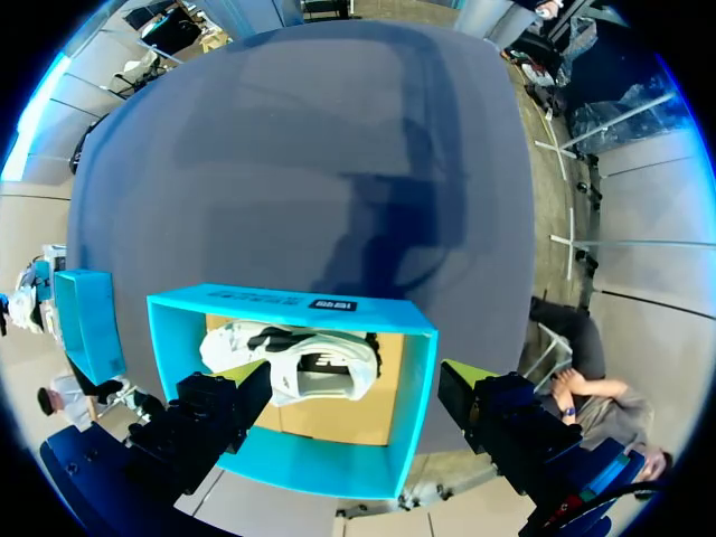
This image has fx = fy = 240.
### Say which is more distant from the camera: point (x=274, y=179) or point (x=414, y=391).
Point (x=274, y=179) is more distant.

### Please determine how far apart the dark worktop seen at (x=223, y=169) and point (x=337, y=294) are.
Estimated: 12.2 inches.

### Along the viewing direction, how far away is point (x=492, y=236)?
Maybe 13.5 inches.

### Range to the dark worktop seen at (x=223, y=169)?
It's about 14.0 inches away.

